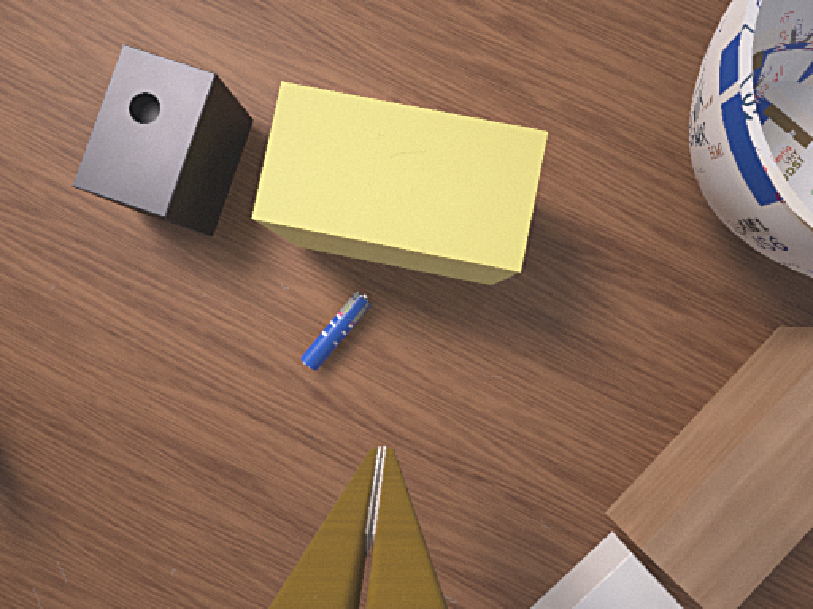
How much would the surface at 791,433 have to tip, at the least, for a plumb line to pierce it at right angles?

0°

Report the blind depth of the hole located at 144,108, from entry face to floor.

8mm

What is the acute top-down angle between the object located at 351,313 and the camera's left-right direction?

50°

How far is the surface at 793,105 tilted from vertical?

90°

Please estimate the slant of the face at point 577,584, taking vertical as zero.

0°

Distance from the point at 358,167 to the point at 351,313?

76mm

